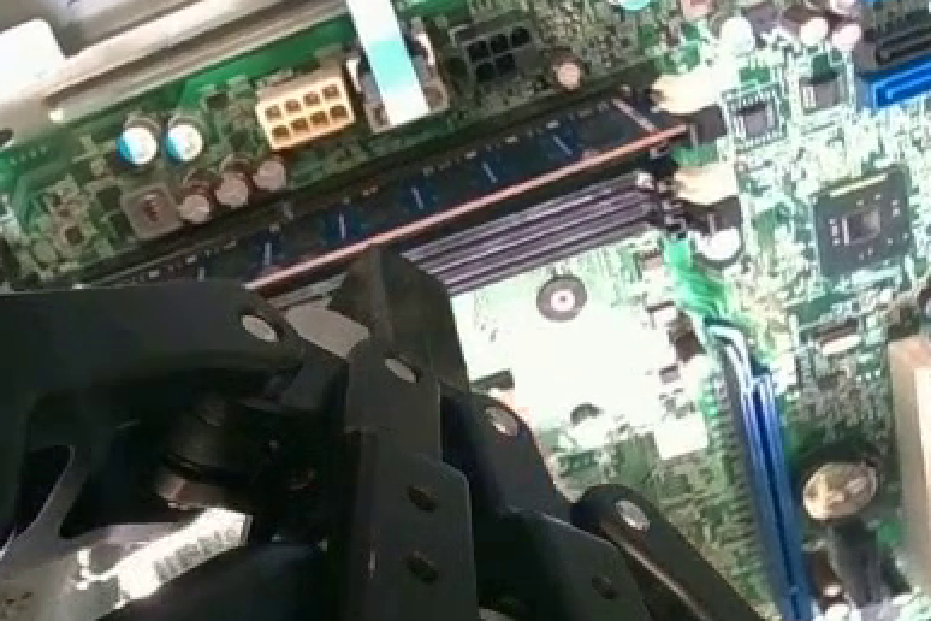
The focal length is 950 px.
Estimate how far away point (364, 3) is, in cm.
18.0
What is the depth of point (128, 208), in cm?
20.7
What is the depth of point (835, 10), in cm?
19.2
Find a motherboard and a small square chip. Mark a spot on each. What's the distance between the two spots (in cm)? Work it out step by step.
Motherboard: pixel (732, 172), depth ~ 19.8 cm
Small square chip: pixel (860, 215), depth ~ 22.2 cm
Offset across the image ~ 4.0 cm
Depth offset = 22.2 - 19.8 = 2.4 cm
Straight-line distance = sqrt(offset across the image**2 + depth offset**2) = sqrt(4.0**2 + 2.4**2) = 4.7 cm
